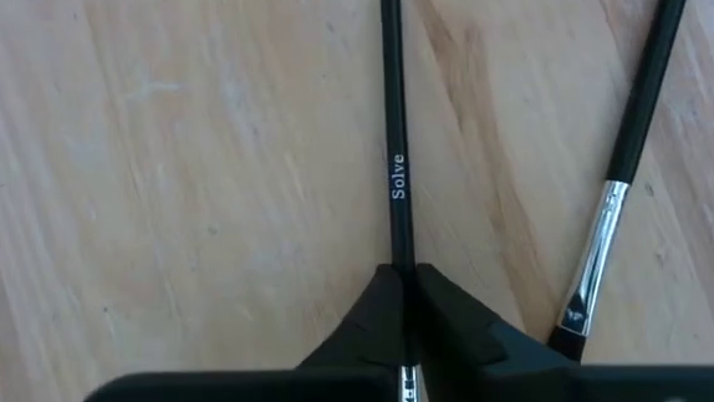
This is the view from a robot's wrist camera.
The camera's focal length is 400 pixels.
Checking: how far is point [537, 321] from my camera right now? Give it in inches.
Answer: Approx. 3.8 in.
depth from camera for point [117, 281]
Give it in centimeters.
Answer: Approx. 10.3 cm.
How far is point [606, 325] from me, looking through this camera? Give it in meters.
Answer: Approx. 0.094 m.
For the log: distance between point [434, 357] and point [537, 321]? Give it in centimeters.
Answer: Approx. 3.4 cm.
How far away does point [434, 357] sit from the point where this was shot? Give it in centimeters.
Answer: Approx. 7.9 cm.
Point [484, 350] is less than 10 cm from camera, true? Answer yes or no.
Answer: Yes.
